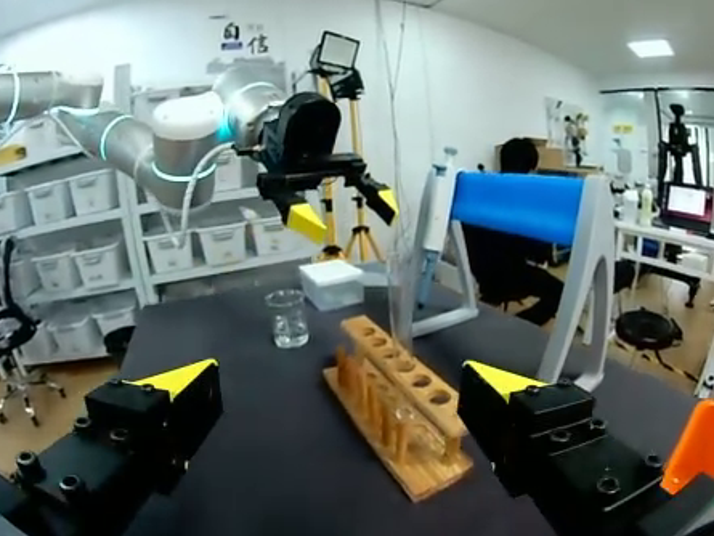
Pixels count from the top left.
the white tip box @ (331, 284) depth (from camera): 27 in.
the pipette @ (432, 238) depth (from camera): 18 in.
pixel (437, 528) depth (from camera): 9 in.
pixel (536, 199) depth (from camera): 13 in.
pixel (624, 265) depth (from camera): 48 in.
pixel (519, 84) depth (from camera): 128 in.
